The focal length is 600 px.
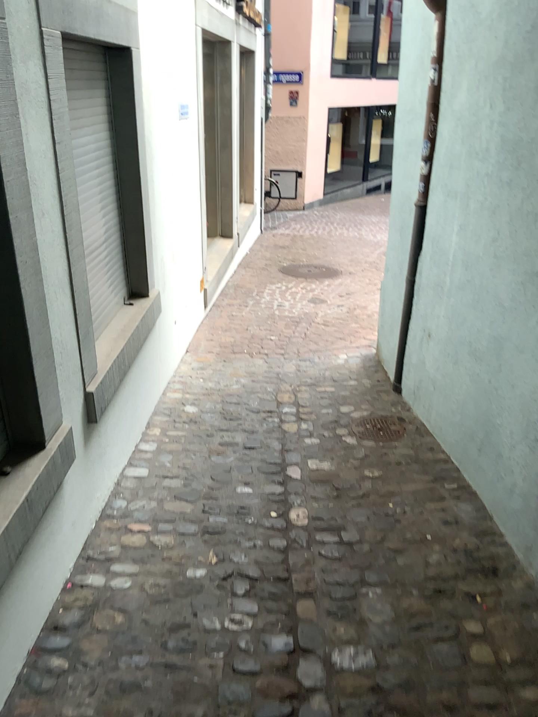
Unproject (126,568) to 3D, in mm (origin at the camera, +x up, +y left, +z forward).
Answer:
(-771, 501, 2107)

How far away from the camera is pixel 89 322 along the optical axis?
7.40 feet

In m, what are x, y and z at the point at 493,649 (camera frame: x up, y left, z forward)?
(-0.92, -0.69, 1.82)

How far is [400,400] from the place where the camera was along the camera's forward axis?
3.52m

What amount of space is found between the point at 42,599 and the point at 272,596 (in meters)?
0.74

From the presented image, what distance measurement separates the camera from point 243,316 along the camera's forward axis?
4992 mm

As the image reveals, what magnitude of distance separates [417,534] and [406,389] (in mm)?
1296

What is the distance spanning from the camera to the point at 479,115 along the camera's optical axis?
2428 mm

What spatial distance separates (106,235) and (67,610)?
5.18 ft

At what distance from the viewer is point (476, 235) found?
2508 mm

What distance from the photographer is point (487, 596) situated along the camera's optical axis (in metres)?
2.03

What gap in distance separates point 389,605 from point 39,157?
1.78 m

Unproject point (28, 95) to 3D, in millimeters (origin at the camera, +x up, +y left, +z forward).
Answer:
(681, 639, 1588)

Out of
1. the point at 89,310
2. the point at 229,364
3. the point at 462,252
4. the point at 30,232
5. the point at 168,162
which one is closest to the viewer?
the point at 30,232

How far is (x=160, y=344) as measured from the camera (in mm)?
3338

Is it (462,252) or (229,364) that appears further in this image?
(229,364)

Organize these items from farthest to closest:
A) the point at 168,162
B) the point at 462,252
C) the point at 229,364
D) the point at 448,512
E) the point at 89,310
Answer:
1. the point at 229,364
2. the point at 168,162
3. the point at 462,252
4. the point at 448,512
5. the point at 89,310

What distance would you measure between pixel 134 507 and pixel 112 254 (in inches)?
45.8

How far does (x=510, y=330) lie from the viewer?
2.26 m

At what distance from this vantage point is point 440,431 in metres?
2.96

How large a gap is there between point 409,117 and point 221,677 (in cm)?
269

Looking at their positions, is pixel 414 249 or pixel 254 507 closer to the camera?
pixel 254 507

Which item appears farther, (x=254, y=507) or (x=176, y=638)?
(x=254, y=507)
